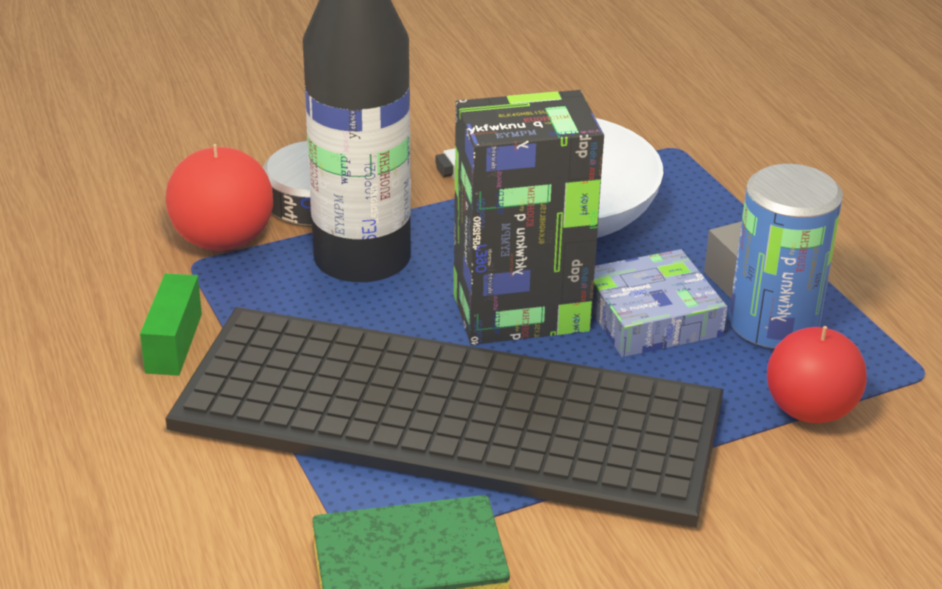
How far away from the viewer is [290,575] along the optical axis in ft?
3.23

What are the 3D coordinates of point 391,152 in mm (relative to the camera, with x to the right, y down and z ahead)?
(-58, -103, 1174)

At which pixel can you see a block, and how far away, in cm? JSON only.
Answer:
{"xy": [171, 325], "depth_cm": 112.7}

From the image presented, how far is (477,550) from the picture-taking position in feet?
3.18

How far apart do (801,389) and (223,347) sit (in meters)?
0.40

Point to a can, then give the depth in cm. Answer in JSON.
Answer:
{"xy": [784, 252], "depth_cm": 111.6}

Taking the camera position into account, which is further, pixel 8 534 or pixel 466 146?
pixel 466 146

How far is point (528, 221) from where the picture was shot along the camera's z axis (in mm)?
1115

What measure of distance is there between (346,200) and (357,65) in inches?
4.41

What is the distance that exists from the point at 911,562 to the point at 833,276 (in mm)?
308

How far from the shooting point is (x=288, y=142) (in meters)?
1.40

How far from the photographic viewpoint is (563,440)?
3.475 ft

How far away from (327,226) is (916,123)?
1.863 feet

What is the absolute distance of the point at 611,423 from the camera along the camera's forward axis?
42.27 inches

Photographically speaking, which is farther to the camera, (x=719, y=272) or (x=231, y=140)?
(x=231, y=140)

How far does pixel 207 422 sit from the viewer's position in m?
1.07

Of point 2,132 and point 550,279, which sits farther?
point 2,132

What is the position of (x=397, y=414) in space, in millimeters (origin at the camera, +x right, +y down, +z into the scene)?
(-49, 80, 1078)

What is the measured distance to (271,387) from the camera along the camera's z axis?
109.9cm
